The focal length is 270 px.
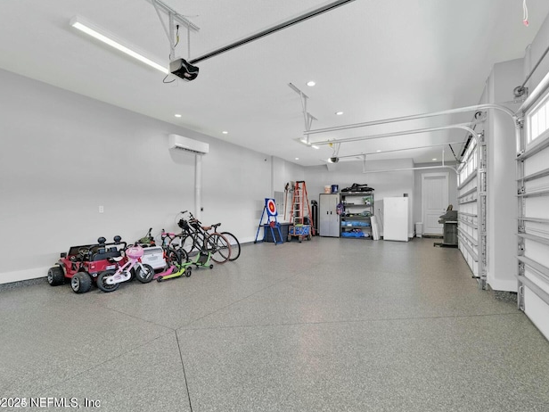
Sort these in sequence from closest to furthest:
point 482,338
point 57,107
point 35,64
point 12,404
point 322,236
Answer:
point 12,404, point 482,338, point 35,64, point 57,107, point 322,236

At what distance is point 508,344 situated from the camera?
226cm

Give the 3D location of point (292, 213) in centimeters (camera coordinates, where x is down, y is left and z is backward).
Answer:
(30, -72, -1046)

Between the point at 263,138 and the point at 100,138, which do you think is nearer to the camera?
the point at 100,138

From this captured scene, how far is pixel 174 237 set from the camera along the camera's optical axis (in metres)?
5.66

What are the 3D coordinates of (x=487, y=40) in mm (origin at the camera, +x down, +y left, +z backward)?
(-1866, -2412, -3025)

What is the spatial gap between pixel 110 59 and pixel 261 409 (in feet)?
14.0

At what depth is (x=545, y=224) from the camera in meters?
2.42

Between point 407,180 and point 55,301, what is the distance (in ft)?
35.6

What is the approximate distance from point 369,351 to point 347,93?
12.7 ft

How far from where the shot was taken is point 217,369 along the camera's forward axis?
6.33 ft

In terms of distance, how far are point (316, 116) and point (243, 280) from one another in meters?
3.61

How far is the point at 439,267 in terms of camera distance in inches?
211

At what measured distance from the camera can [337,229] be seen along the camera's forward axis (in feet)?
36.2

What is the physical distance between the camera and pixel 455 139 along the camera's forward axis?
720 centimetres

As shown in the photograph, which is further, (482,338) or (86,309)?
(86,309)

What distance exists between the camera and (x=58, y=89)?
14.6 ft

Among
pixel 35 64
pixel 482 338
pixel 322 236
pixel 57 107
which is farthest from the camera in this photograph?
pixel 322 236

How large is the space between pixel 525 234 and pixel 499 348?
1218 mm

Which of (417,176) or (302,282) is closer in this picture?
(302,282)

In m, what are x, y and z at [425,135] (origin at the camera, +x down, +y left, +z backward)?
(-1.84, -3.98, -7.03)

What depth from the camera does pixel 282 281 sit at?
433 cm

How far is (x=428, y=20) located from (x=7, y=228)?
19.8ft
